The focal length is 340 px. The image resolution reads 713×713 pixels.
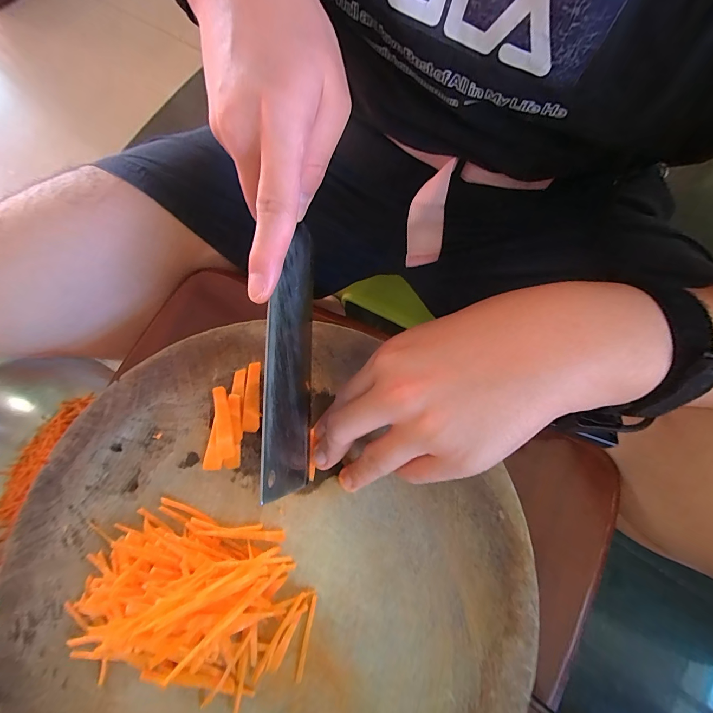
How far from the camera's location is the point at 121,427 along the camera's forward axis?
0.251 meters

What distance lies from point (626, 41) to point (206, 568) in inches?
13.83

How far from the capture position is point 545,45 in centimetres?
16.9

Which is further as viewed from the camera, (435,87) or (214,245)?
(214,245)

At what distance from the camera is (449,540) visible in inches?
8.88

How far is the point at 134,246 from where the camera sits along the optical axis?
309 millimetres

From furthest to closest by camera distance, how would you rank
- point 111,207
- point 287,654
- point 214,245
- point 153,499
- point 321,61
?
point 214,245, point 111,207, point 153,499, point 287,654, point 321,61

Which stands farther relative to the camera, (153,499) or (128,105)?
(128,105)

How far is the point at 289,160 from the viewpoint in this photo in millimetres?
173

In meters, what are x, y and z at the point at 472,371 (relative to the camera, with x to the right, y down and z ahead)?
(0.053, 0.007, 0.157)

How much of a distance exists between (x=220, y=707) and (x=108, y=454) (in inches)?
6.86

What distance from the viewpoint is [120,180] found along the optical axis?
0.301 m

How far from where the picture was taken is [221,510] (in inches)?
9.21

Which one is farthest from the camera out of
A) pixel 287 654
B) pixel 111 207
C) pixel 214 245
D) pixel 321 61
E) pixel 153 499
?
pixel 214 245

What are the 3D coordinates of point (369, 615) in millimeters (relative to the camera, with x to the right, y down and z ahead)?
(8, 162, 216)

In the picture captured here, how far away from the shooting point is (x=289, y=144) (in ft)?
0.559

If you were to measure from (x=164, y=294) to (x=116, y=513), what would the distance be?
197mm

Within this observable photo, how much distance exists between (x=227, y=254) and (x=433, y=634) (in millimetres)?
356

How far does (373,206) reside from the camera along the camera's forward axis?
351 millimetres

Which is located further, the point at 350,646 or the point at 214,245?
the point at 214,245

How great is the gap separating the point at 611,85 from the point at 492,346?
0.511 feet

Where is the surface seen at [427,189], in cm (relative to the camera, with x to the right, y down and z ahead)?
(6.0, -14.1, 29.0)

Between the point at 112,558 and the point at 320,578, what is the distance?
13.5cm
